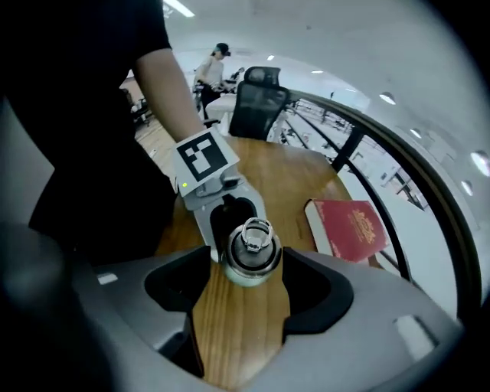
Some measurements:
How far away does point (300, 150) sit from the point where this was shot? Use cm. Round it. Approx. 54 cm.
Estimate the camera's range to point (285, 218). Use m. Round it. Approx. 0.28 m.
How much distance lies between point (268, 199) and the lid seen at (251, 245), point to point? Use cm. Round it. Approx. 22 cm.
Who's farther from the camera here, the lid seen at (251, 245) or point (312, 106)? Point (312, 106).
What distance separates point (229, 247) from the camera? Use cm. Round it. Approx. 10 cm.
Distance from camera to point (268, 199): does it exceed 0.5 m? No.
